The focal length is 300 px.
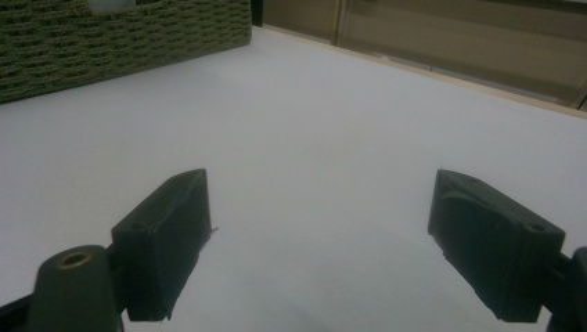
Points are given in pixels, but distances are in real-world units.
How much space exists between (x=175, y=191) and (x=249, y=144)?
0.187 metres

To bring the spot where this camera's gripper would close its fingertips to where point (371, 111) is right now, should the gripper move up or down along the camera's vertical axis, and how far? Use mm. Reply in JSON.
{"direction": "up", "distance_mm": 65}

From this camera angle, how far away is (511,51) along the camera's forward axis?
4.540 ft

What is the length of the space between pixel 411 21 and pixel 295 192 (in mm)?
1686

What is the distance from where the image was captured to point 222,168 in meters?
0.234

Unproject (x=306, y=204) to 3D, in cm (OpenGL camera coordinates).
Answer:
(0.9, -2.6, -20.6)

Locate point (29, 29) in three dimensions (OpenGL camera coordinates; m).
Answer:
(-0.256, 0.132, -0.291)

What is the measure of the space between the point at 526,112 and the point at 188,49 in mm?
433

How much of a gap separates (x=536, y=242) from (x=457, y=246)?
0.071 feet

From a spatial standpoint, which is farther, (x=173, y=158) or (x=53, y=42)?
(x=53, y=42)

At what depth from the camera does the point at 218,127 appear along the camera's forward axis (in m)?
0.282

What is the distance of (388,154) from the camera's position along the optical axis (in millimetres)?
260

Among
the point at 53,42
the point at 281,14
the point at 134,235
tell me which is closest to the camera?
the point at 134,235

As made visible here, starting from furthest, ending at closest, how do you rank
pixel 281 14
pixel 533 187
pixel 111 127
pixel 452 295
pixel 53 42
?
pixel 281 14, pixel 53 42, pixel 111 127, pixel 533 187, pixel 452 295

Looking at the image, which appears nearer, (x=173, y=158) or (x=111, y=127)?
(x=173, y=158)

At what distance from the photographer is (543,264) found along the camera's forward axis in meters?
0.066

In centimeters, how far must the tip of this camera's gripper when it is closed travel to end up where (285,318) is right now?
7.4

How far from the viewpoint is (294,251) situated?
6.86 inches

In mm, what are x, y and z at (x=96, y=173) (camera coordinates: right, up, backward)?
(-147, -6, -224)

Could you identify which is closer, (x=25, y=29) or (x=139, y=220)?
(x=139, y=220)

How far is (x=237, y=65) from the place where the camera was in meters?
0.418

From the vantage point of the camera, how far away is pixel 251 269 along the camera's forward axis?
0.537ft

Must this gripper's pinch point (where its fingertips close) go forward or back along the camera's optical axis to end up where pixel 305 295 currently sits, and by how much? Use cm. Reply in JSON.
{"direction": "forward", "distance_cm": 4.1}

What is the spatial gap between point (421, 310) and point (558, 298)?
0.097m

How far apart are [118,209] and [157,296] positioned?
15.8 cm

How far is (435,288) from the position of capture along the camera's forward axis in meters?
0.160

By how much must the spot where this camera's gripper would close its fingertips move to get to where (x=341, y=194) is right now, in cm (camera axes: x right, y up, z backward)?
(2.6, -1.4, -10.3)
